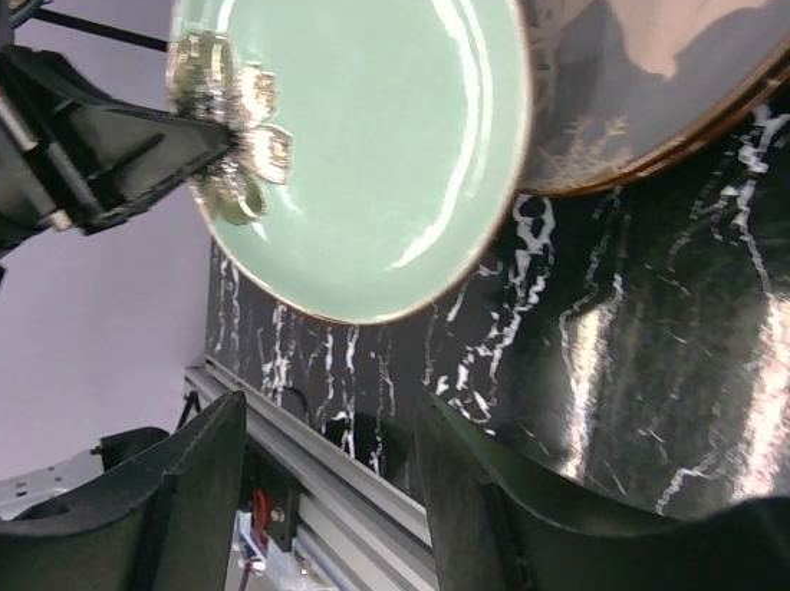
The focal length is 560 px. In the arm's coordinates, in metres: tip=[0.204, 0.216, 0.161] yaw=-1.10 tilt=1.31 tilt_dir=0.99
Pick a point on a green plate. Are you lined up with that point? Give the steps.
Green plate: pixel (402, 79)
Where the gripper would land if it went straight down: (667, 401)
Offset right in the image ≈ -0.042 m
Offset up in the image ≈ 0.131 m
Image right, in the arm's axes = (cos(yaw), sin(yaw)) = (cos(-1.10), sin(-1.10)) = (0.454, -0.891)
Image up, in the arm's axes = (-sin(yaw), cos(yaw)) = (0.891, 0.454)
Move = offset right * image right + offset up * image up = -0.042 * (0.454, -0.891) + 0.131 * (0.891, 0.454) = (0.098, 0.097) m
New position = tip + move = (0.204, 0.216) + (0.098, 0.097) = (0.302, 0.313) m
Length of the move = sqrt(0.098^2 + 0.097^2) = 0.138 m
Lined up (within 0.02 m)? 0.138 >= 0.02, so no
